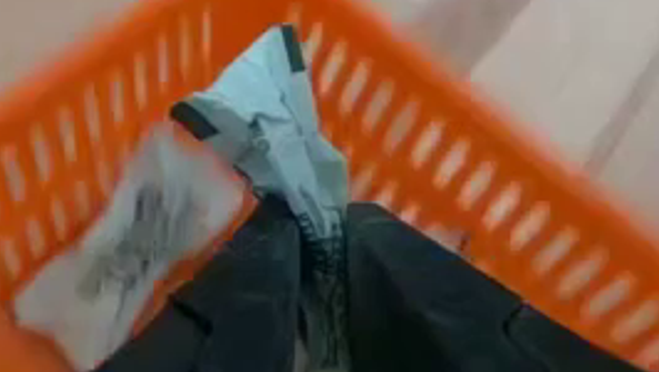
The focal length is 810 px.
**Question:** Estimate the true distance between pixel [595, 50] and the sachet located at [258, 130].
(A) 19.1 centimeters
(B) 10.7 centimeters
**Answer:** (A)

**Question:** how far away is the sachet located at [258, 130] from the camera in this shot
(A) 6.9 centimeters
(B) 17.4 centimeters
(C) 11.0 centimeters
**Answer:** (C)

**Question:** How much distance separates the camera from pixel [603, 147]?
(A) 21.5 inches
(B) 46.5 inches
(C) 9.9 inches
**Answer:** (C)

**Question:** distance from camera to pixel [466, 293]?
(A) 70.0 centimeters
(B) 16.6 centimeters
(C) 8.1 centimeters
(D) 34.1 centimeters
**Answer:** (C)

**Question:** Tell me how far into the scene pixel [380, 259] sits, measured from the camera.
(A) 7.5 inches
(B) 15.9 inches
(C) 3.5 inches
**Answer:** (C)

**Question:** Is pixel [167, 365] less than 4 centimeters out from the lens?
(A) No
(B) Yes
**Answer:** (A)

